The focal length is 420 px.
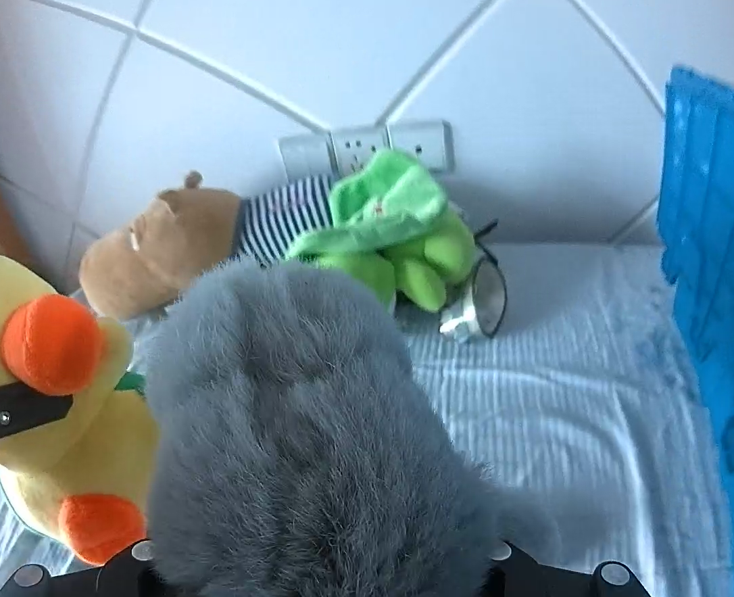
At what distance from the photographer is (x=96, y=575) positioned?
6.0 cm

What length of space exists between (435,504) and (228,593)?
41 millimetres

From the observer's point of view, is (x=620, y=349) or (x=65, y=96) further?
(x=65, y=96)

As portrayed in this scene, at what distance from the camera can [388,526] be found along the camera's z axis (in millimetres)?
64

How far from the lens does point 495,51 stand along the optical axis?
0.494m

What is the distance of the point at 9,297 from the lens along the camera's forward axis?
0.119 m

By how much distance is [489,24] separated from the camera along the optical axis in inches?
18.52

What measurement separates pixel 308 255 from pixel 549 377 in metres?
0.271

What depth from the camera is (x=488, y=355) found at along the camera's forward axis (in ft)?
1.384

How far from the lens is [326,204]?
0.506m

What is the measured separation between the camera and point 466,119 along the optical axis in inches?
22.01

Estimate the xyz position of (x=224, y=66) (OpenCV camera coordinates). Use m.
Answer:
(-0.197, -0.355, 0.528)

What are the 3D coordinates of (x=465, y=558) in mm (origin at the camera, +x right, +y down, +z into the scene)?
(20, 47, 65)

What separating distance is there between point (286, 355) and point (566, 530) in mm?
297

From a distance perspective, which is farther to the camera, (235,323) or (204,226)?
(204,226)

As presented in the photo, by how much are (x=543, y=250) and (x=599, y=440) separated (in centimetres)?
32.6

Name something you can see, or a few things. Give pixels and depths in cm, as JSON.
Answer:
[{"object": "fluffy grey plush toy", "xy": [303, 473], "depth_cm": 6.7}]

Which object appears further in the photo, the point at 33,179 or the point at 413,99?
the point at 33,179
